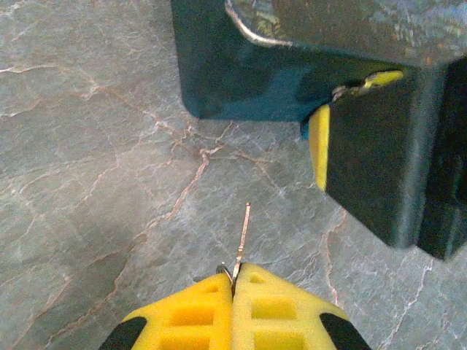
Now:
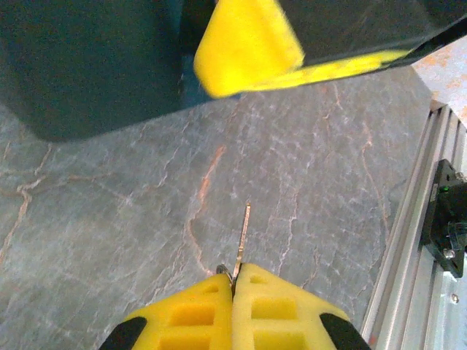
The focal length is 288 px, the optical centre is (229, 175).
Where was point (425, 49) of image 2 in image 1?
moved
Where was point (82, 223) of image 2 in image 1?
[240, 200]
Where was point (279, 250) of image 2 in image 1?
[405, 297]
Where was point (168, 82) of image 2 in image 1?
moved
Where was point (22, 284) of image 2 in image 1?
[184, 236]
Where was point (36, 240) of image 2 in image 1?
[203, 202]
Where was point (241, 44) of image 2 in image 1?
moved
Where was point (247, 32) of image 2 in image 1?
moved
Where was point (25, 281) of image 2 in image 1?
[187, 234]
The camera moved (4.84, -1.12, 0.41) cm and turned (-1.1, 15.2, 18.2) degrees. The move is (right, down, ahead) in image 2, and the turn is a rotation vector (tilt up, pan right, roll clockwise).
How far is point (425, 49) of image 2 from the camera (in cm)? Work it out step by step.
Same point in image 1: it moved, so can't triangulate
Depth by eye ≈ 10.6 cm
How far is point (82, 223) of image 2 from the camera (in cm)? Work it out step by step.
Same point in image 1: (240, 200)
Lens distortion: small
Without the rotation = (240, 200) rotated by (1.1, -15.2, -18.2) degrees = (170, 202)
Parallax in x = 170 − 82 = 88 px
Pixels from centre = 170 − 229 = -59 px
Depth = (focal length × move right − pixels from centre × move ahead) / parallax = (288 × 4.84 − (-59) × 0.41) / 88 = (1393.92 − (-24.19)) / 88 = 1418.11 / 88 = 16.1 cm
